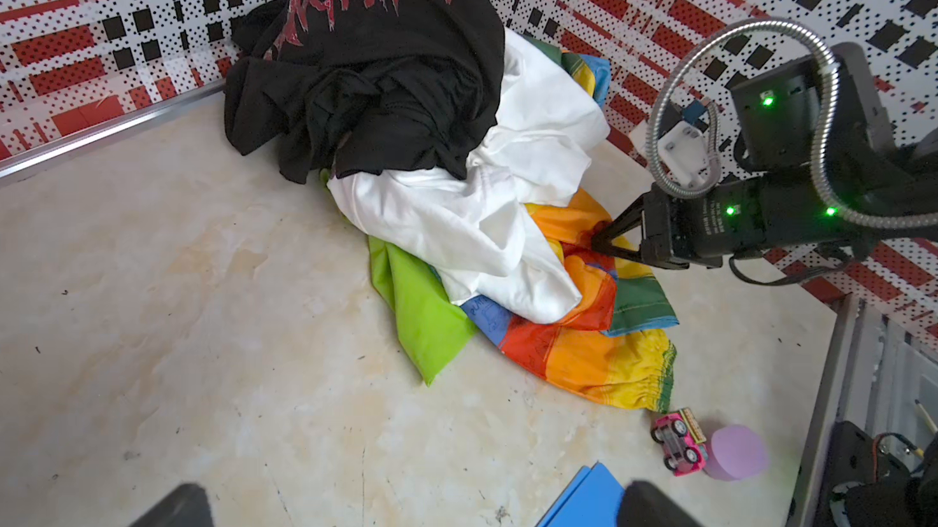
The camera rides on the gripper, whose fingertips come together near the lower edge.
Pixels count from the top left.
For alignment with the cloth seen at (587,352), the direction of travel is right.
The photo places the cloth seen at (587,352) at a depth of 40.2 centimeters.
Moving straight along its axis, the tool tip reaches the level of the white garment seen at (495,217) after 29.5 centimeters.
The lateral move that lines the hand up with the white garment seen at (495,217) is 7.8 centimeters right.
